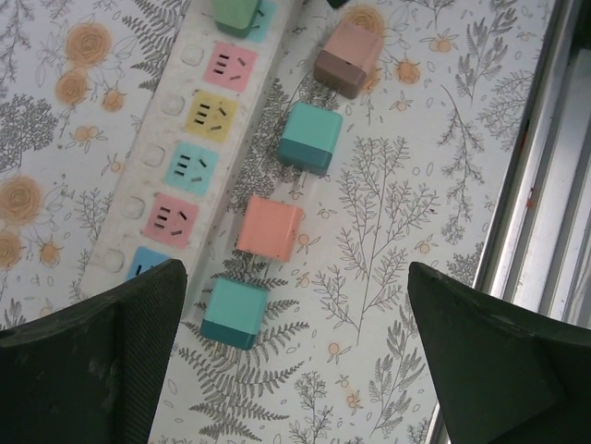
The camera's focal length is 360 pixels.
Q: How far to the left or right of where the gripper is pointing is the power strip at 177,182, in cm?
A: left 8.8 cm
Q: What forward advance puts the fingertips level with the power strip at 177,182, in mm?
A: 114 mm
